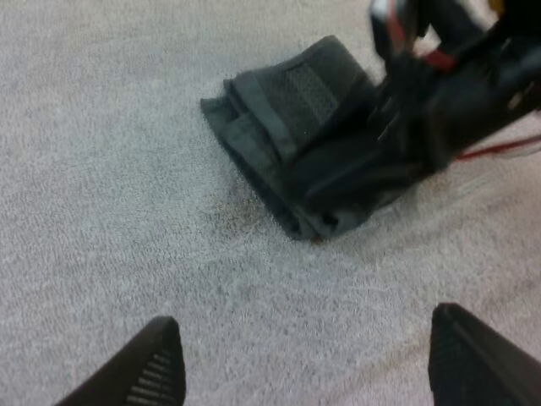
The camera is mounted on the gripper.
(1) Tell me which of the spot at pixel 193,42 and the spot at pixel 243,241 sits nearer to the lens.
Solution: The spot at pixel 243,241.
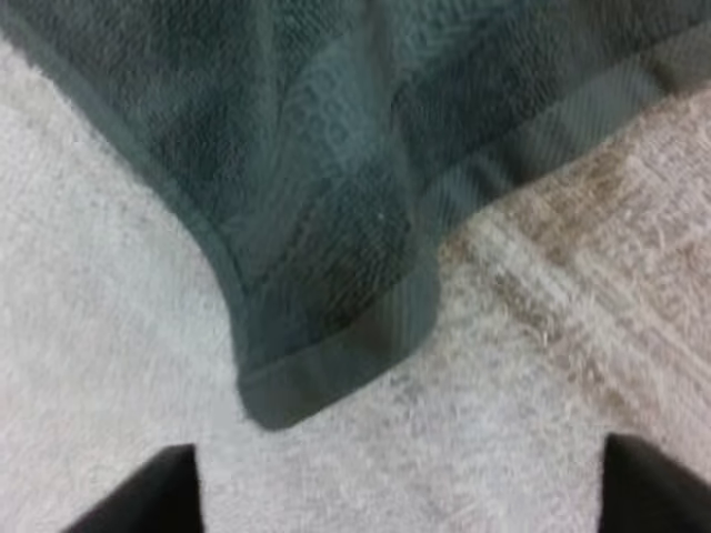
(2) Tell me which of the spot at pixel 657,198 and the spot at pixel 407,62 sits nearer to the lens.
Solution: The spot at pixel 407,62.
